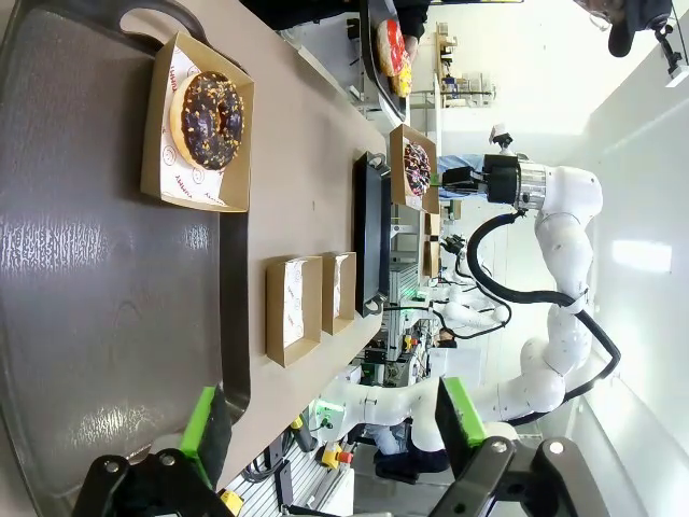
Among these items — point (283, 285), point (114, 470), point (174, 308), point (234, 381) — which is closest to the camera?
point (114, 470)

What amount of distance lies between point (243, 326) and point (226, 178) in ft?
0.525

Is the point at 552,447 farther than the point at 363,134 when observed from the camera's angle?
No

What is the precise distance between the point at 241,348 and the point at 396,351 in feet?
7.509

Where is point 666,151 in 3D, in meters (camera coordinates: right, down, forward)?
(2.257, -0.782, 1.958)

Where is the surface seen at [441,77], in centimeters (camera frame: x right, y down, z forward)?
(113.9, -215.4, 406.1)

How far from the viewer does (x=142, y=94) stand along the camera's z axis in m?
0.275

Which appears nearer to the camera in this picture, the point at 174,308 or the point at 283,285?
the point at 174,308

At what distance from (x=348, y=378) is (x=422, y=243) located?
0.987 meters

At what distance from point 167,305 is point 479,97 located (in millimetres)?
4624

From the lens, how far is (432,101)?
12.842 feet

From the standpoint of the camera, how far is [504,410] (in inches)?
37.73

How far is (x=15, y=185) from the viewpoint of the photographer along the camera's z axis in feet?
0.584

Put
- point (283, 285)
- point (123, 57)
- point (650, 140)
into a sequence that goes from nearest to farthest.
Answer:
1. point (123, 57)
2. point (283, 285)
3. point (650, 140)

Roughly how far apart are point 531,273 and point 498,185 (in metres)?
4.281

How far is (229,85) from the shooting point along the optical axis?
12.98 inches

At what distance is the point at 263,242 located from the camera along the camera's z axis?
0.494 meters

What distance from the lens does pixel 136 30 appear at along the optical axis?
0.821ft

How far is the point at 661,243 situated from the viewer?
211.3 cm

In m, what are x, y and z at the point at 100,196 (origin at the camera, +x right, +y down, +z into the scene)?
(-0.181, -0.050, 0.249)

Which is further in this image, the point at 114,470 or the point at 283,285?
the point at 283,285

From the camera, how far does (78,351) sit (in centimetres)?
23.2

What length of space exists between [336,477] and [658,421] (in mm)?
2259
